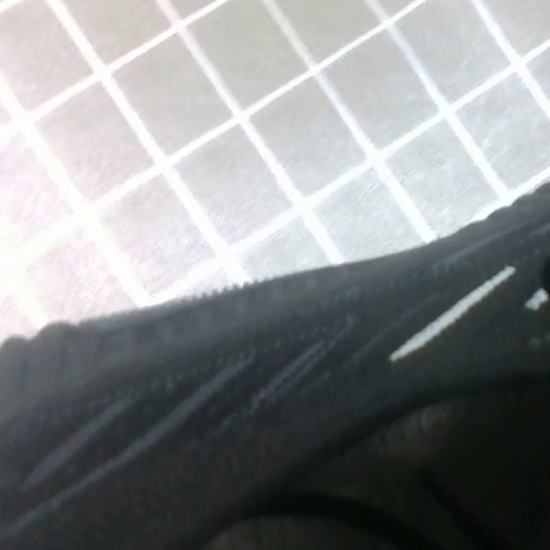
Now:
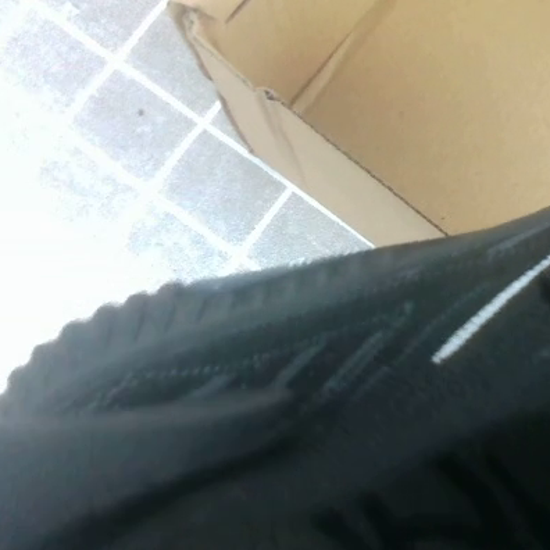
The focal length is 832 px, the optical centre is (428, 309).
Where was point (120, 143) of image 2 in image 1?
[502, 14]
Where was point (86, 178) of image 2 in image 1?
[463, 35]
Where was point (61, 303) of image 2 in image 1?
[406, 140]
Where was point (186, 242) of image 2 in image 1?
[533, 124]
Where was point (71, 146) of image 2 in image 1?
[458, 1]
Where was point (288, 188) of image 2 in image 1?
out of view
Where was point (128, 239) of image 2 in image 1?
[482, 103]
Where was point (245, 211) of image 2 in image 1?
out of view
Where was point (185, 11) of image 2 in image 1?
out of view
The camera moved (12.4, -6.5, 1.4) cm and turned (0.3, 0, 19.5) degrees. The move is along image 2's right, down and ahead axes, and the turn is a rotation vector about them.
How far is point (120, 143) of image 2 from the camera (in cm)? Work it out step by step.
Match in image 1: (502, 14)
Lens distortion: small
Without the rotation = (502, 14) rotated by (-0.3, 0, -19.5) degrees = (400, 11)
Shift in x = 400 − 120 = 280 px
Pixels from centre = 400 − 428 = -28 px
Depth = (focal length × move right − pixels from centre × move ahead) ÷ shift = (832 × 12.4 − (-28) × 1.4) ÷ 280 = (10316.8 − (-39.2)) ÷ 280 = 10356 ÷ 280 = 37.0 cm
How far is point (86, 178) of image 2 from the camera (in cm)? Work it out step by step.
Match in image 1: (463, 35)
Lens distortion: small
Without the rotation = (463, 35) rotated by (-0.3, 0, -19.5) degrees = (370, 44)
Shift in x = 370 − 86 = 284 px
Pixels from centre = 370 − 428 = -58 px
Depth = (focal length × move right − pixels from centre × move ahead) ÷ shift = (832 × 12.4 − (-58) × 1.4) ÷ 284 = (10316.8 − (-81.2)) ÷ 284 = 10398 ÷ 284 = 36.6 cm
